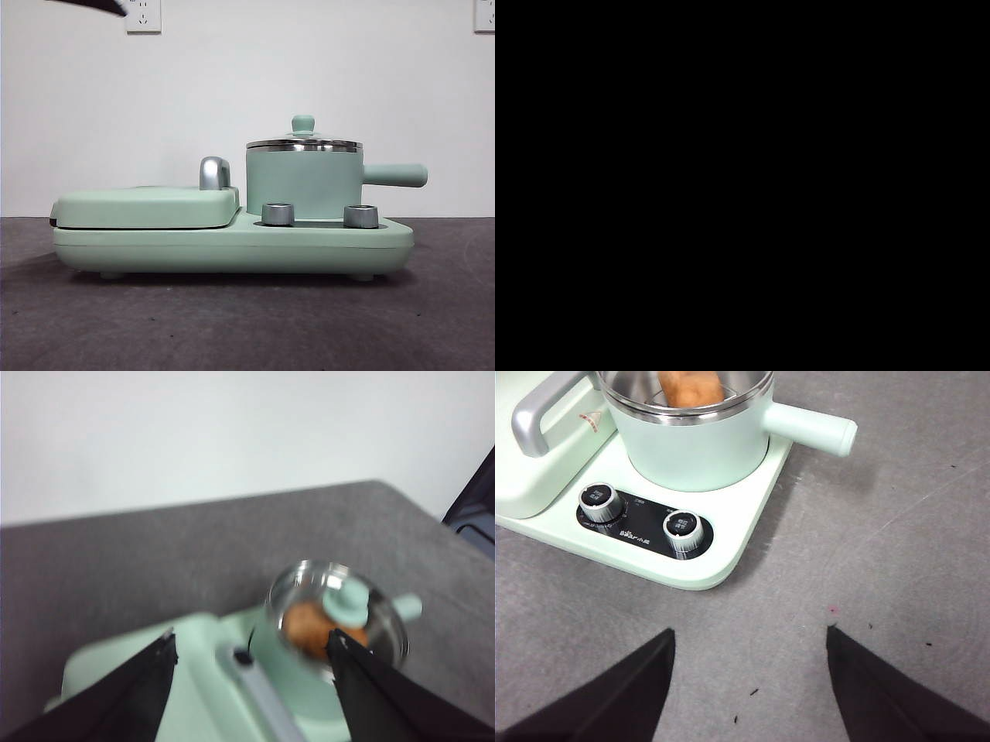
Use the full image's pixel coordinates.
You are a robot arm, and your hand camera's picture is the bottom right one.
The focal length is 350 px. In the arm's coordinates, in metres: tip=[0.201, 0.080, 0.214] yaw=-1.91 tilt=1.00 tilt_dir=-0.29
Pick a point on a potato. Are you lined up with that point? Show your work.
Potato: at (690, 386)
Where the gripper would land if lowered straight down: (762, 734)
Gap right in the picture ≈ -0.057 m
Gap up in the picture ≈ 0.250 m
Picture right, in the arm's axes = (cos(yaw), sin(yaw)) = (cos(-1.91), sin(-1.91)) = (-0.333, -0.943)
Picture up, in the arm's axes = (-sin(yaw), cos(yaw)) = (0.943, -0.333)
Move = gap right × picture right + gap up × picture up = -0.057 × (-0.333, -0.943) + 0.250 × (0.943, -0.333) = (0.255, -0.029) m
Goal = tip + move = (0.201, 0.080) + (0.255, -0.029) = (0.456, 0.051) m
Length of the move = √(0.255² + (-0.029)²) = 0.257 m
Lined up (within 0.02 m)? 0.257 ≥ 0.02, so no
